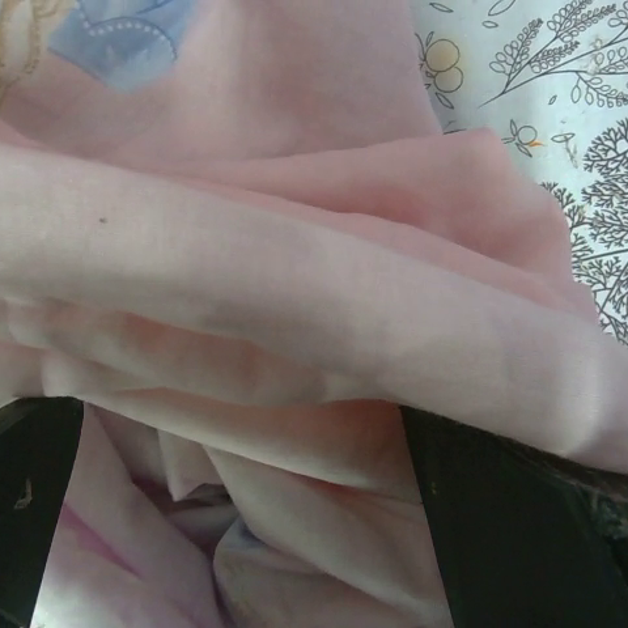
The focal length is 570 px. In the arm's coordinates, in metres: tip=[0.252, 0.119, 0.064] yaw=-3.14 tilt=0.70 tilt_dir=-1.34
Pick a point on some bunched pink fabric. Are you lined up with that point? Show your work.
Bunched pink fabric: at (234, 301)
Where the gripper would land if lowered vertically: (241, 389)
Gap right in the picture ≈ 0.007 m
Gap up in the picture ≈ 0.030 m
Picture right, in the arm's axes = (cos(yaw), sin(yaw)) = (cos(-3.14), sin(-3.14)) = (-1.000, -0.002)
Picture up, in the arm's axes = (-sin(yaw), cos(yaw)) = (0.002, -1.000)
Move = gap right · picture right + gap up · picture up = 0.007 · (-1.000, -0.002) + 0.030 · (0.002, -1.000) = (-0.007, -0.030) m
Target = tip + move = (0.252, 0.119) + (-0.007, -0.030) = (0.245, 0.089) m
Length of the move = √((-0.007)² + (-0.030)²) = 0.031 m
Lined up (within 0.02 m)? 0.031 ≥ 0.02, so no
